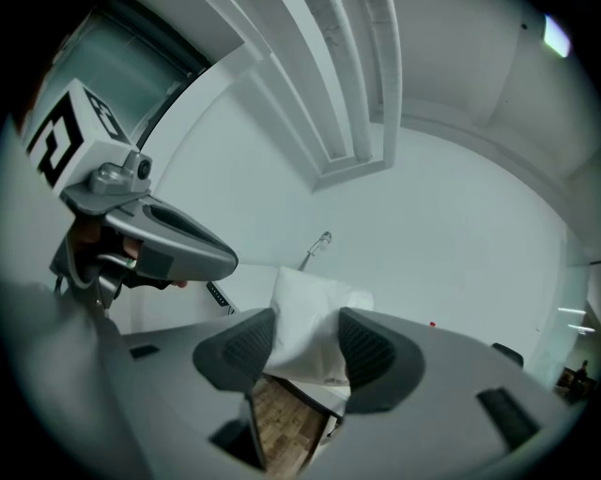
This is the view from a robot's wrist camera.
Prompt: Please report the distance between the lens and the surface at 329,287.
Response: 0.119m.

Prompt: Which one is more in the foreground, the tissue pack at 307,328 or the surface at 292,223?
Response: The tissue pack at 307,328.

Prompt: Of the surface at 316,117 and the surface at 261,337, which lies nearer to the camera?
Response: The surface at 261,337.

